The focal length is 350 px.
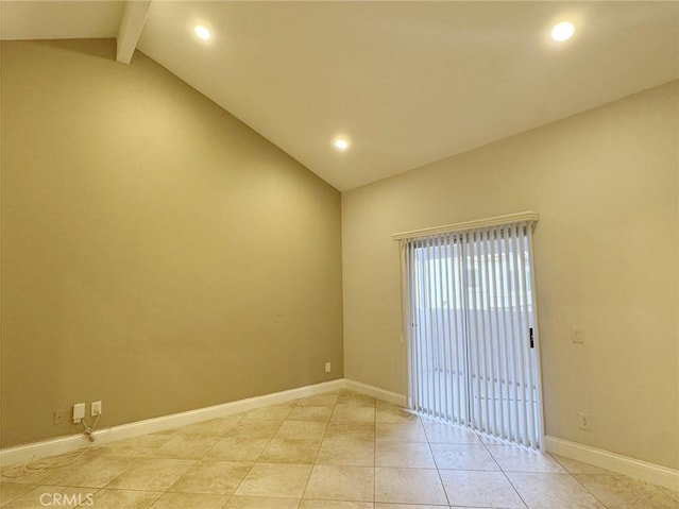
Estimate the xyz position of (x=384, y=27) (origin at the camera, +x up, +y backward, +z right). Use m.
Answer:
(1.80, -2.77, 0.35)

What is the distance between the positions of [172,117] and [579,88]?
4.09 m

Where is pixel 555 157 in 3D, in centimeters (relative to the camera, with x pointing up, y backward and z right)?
(90, -324, 200)

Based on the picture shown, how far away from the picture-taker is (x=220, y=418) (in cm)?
406

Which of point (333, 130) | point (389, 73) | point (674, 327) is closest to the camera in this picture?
point (674, 327)

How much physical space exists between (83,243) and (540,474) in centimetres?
450

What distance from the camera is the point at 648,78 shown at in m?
2.67

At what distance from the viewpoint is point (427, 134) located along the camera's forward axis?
3.88m

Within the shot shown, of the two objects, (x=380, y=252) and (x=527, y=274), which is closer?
(x=527, y=274)

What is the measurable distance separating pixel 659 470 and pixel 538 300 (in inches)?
56.6

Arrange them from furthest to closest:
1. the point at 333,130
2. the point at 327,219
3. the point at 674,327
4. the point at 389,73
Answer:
the point at 327,219
the point at 333,130
the point at 389,73
the point at 674,327

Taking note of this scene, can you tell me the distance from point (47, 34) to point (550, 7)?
4259 mm

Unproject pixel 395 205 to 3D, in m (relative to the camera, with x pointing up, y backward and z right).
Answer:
(0.66, -4.74, 0.76)

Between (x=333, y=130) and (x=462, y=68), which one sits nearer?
(x=462, y=68)

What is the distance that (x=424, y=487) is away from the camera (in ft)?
8.48

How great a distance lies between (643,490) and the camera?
2.51 meters

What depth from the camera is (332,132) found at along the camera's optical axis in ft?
14.0

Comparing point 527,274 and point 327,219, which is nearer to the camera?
point 527,274

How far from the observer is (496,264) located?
352 centimetres

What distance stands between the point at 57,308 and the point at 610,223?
4900 mm

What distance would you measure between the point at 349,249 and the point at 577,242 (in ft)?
10.0

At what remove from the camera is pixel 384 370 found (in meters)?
4.75

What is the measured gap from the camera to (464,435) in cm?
354
